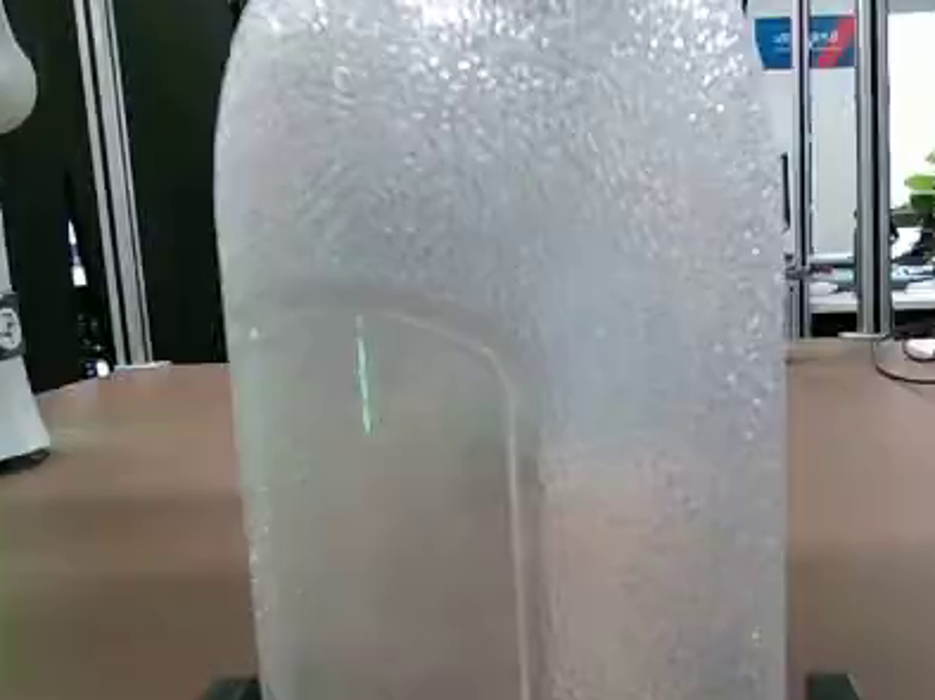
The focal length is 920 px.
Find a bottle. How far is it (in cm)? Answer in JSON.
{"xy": [509, 385], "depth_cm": 11.8}
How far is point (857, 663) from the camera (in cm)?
38.3
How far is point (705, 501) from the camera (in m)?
0.13
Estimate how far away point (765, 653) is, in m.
0.14
